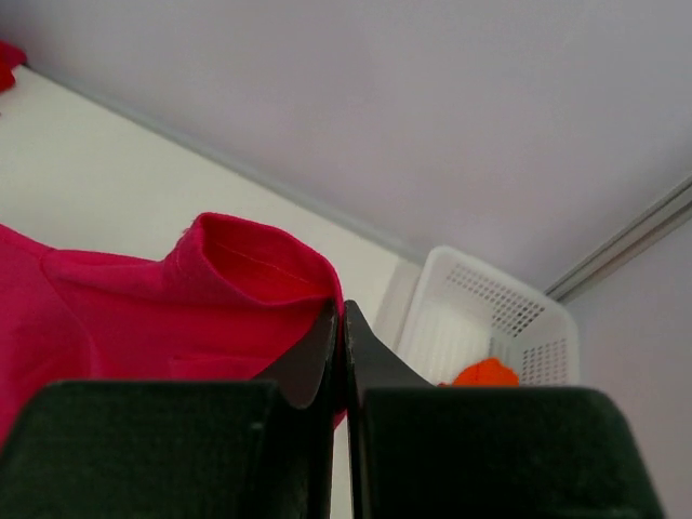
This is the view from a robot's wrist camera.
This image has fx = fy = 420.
camera depth of the point at (376, 325):
26.3 inches.
the point at (588, 222) depth value:
24.8 inches.
the point at (279, 310) camera range:
6.1 inches.
the point at (564, 381) distance from lens:
23.7 inches.
sensor-to-point at (307, 55) distance:
23.4 inches.
